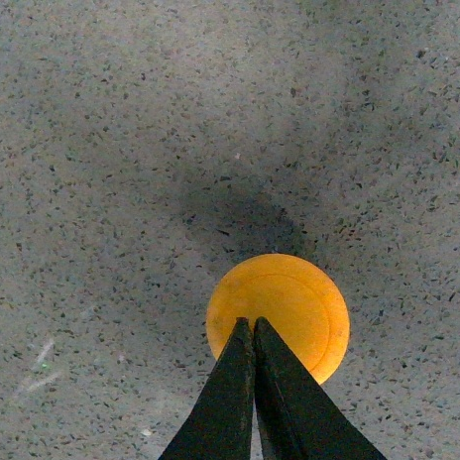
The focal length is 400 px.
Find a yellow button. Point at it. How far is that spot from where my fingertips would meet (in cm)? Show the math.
Where the fingertips would meet: pixel (251, 331), depth ≈ 10.0 cm
Yellow button: pixel (281, 287), depth ≈ 10.2 cm
Forward = object depth - fingertip depth = 10.2 - 10.0 = 0.2 cm
Right of the fingertips ≈ 0.8 cm
Down from the fingertips ≈ -1.1 cm
Distance = sqrt(forward^2 + right^2 + down^2) = sqrt(0.2^2 + 0.8^2 + (-1.1)^2) = 1.4 cm
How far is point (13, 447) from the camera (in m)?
0.180
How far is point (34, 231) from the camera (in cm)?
18.3
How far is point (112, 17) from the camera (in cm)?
17.7
